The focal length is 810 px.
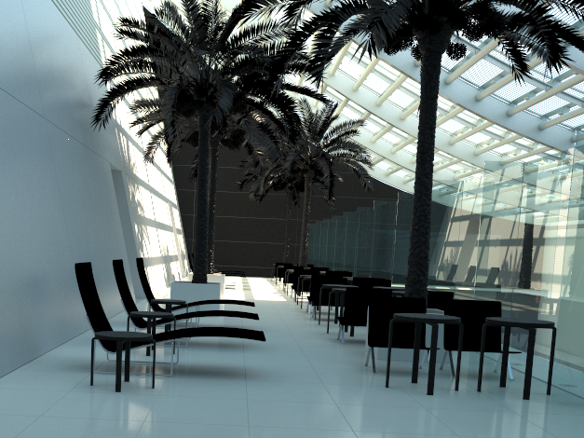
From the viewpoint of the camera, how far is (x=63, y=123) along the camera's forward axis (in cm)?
1395

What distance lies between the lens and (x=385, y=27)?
32.2 feet

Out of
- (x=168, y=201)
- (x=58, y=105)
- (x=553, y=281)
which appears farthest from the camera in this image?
(x=168, y=201)

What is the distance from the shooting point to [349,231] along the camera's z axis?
25.1m

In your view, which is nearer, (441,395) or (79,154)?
(441,395)

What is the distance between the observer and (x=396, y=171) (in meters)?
39.5

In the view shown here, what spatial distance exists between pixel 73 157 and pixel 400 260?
22.0 feet

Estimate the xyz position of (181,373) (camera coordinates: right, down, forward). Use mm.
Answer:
(-1203, 1668, 8665)

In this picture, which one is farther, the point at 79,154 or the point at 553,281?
the point at 79,154

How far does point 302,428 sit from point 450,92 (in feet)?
60.1

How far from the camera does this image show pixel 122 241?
18.3 metres

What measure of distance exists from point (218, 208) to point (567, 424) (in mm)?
35119

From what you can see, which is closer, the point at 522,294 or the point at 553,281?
the point at 553,281

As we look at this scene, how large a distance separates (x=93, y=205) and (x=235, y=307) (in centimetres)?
518

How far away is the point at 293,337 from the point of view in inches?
512

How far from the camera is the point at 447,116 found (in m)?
26.4

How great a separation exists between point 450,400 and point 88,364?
13.0 feet

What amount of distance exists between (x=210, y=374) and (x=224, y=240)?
3289 centimetres

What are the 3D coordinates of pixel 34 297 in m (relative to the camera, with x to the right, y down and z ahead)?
(-3.13, 0.94, 9.67)

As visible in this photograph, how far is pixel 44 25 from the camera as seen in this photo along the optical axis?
13949mm

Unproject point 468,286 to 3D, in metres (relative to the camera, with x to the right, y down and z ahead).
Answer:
(2.76, 1.08, 12.96)

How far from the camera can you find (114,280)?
52.6 feet

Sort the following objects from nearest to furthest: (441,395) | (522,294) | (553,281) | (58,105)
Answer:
1. (441,395)
2. (553,281)
3. (522,294)
4. (58,105)
